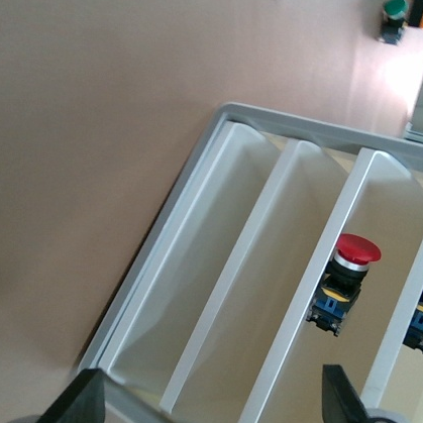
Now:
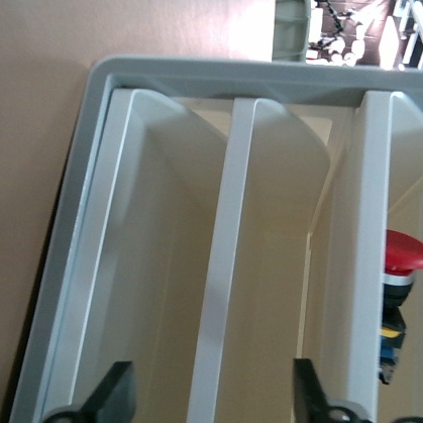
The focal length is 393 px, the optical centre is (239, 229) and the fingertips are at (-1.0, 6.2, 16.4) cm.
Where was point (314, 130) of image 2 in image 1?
[342, 166]
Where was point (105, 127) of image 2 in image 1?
[214, 143]
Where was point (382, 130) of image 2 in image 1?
[360, 174]
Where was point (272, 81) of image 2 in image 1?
[312, 131]
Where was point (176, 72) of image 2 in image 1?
[263, 117]
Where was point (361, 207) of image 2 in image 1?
[333, 214]
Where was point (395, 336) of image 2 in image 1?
[343, 302]
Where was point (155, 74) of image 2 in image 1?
[252, 116]
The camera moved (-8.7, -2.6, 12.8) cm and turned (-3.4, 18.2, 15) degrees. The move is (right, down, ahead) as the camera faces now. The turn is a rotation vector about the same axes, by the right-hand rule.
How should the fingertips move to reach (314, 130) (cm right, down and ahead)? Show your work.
Same point in image 1: (342, 166)
Lens distortion: small
Without the rotation = (342, 166) rotated by (3.4, -18.2, -15) degrees = (194, 136)
Parallax in x = 194 - 314 = -120 px
Pixels from centre = 194 - 239 = -45 px
Depth = (focal length × move right - pixels from centre × move ahead) / parallax = (393 × (-8.7) - (-45) × 12.8) / (-120) = (-3419.1 - (-576)) / (-120) = -2843.1 / (-120) = 23.7 cm
Right of the camera = (x - centre x) × depth / focal length = (314 - 239) × 23.7 / 393 = 4.5 cm
Down from the camera = (y - centre y) × depth / focal length = (130 - 229) × 23.7 / 393 = -6.0 cm
From the fingertips = (right, down, depth) - fingertips = (4.5, -6.0, 23.7) - (-1.0, 6.2, 16.4) = (5.5, -12.2, 7.3) cm
Would the fingertips close on that exact spot? no
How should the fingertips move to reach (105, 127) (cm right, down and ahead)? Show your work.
Same point in image 1: (214, 143)
Lens distortion: small
Without the rotation = (214, 143) rotated by (3.4, -18.2, -15) degrees = (54, 138)
Parallax in x = 54 - 105 = -51 px
Pixels from centre = 54 - 239 = -185 px
Depth = (focal length × move right - pixels from centre × move ahead) / parallax = (393 × (-8.7) - (-185) × 12.8) / (-51) = (-3419.1 - (-2368)) / (-51) = -1051.1 / (-51) = 20.6 cm
Right of the camera = (x - centre x) × depth / focal length = (105 - 239) × 20.6 / 393 = -7.0 cm
Down from the camera = (y - centre y) × depth / focal length = (127 - 229) × 20.6 / 393 = -5.3 cm
From the fingertips = (right, down, depth) - fingertips = (-7.0, -5.3, 20.6) - (-1.0, 6.2, 16.4) = (-6.0, -11.5, 4.2) cm
Would the fingertips close on that exact spot? no
